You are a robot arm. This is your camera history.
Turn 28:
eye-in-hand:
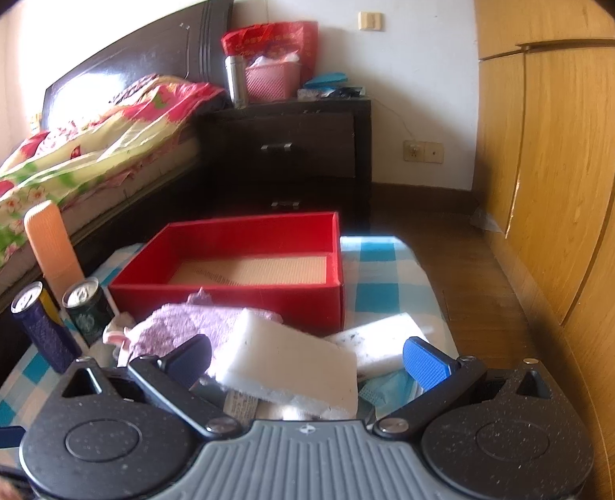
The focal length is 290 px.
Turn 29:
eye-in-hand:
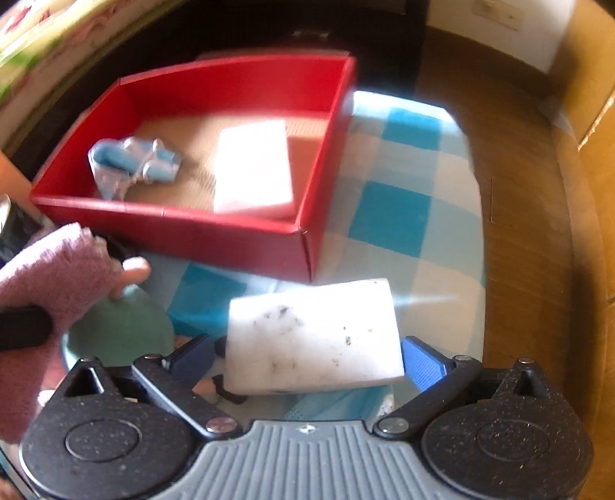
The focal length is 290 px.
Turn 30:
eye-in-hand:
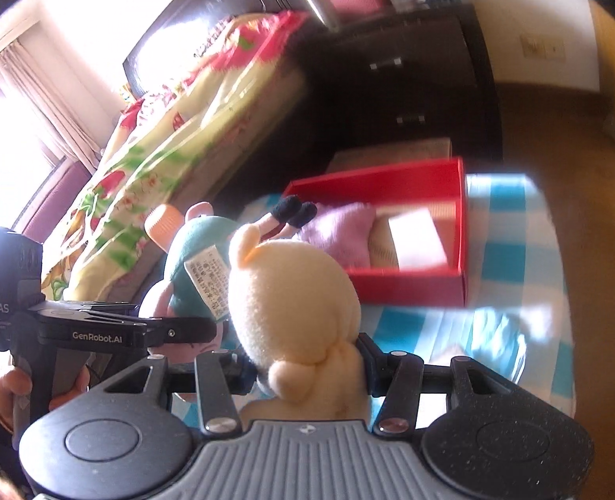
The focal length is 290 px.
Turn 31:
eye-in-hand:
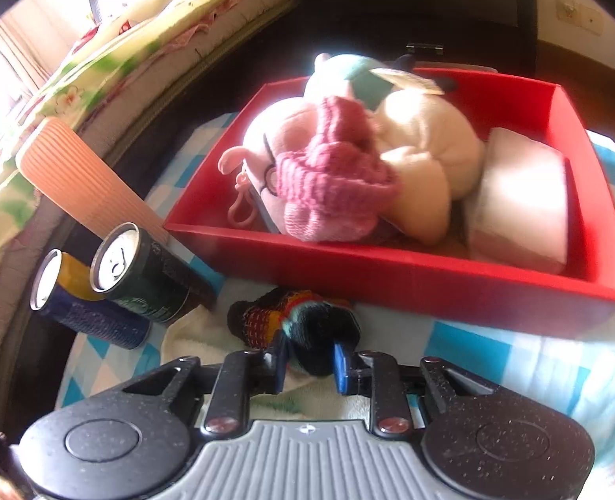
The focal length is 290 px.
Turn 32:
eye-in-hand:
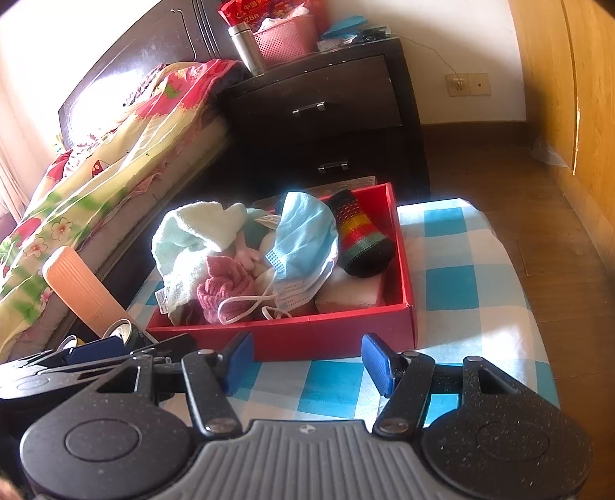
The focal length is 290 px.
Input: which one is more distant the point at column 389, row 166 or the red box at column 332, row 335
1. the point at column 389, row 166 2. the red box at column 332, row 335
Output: 1
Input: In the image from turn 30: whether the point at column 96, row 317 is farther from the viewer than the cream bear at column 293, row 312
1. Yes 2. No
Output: 1
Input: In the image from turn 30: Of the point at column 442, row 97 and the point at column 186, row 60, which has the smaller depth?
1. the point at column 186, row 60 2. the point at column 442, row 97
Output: 2
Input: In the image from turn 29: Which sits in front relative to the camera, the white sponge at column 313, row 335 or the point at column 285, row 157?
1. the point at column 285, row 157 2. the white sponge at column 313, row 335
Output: 2
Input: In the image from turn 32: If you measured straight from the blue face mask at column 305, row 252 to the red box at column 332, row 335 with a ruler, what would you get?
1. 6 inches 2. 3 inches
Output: 2
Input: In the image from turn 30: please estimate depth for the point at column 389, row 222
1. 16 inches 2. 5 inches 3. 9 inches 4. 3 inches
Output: 1
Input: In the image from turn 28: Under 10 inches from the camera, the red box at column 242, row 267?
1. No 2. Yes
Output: 1
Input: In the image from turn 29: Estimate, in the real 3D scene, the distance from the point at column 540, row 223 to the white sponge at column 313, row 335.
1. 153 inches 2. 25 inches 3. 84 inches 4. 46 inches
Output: 2
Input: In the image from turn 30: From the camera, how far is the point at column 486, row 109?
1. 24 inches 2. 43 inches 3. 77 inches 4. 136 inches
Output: 1
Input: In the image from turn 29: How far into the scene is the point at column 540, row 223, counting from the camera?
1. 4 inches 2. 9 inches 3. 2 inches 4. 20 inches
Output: 4
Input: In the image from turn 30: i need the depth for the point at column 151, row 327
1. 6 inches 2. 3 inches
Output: 1
